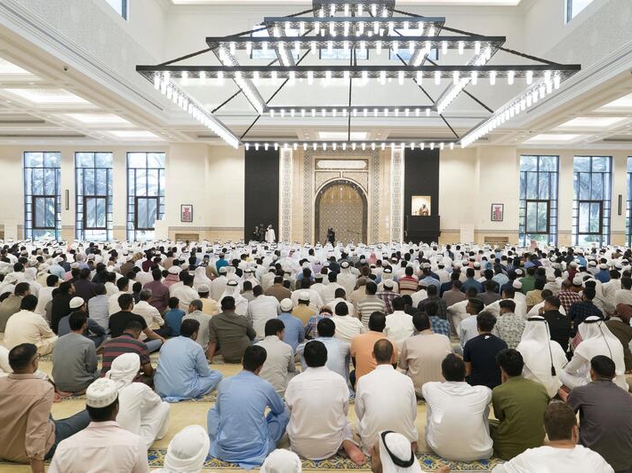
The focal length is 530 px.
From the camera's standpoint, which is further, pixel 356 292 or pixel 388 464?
pixel 356 292

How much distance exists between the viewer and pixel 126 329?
4.35 metres

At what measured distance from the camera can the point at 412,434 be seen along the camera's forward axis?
10.6 ft

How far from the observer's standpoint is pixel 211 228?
21.4 metres

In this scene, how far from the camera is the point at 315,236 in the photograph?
21.8 meters

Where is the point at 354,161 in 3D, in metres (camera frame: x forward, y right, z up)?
(21.62, 1.57, 3.06)

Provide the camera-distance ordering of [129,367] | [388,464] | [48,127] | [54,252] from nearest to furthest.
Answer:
[388,464] < [129,367] < [54,252] < [48,127]

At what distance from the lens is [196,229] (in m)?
20.5

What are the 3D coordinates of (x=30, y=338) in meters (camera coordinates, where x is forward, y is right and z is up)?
(5.19, -2.76, -0.99)

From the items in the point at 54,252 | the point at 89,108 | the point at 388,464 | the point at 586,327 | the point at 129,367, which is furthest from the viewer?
the point at 89,108

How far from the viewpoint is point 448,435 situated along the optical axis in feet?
10.7

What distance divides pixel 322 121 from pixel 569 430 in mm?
14591

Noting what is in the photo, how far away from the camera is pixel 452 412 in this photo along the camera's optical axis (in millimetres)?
3221

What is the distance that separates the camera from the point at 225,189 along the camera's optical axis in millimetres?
21478

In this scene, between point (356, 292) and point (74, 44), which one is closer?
point (356, 292)

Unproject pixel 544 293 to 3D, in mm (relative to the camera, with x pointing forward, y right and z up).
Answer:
(5763, 2527, -629)

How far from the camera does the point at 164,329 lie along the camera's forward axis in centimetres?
608

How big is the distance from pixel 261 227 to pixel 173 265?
38.7ft

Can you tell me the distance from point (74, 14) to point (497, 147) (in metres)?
15.4

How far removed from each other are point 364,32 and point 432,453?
17.0 ft

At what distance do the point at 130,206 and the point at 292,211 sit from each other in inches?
265

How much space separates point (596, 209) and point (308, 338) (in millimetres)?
19974

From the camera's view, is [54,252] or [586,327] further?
[54,252]
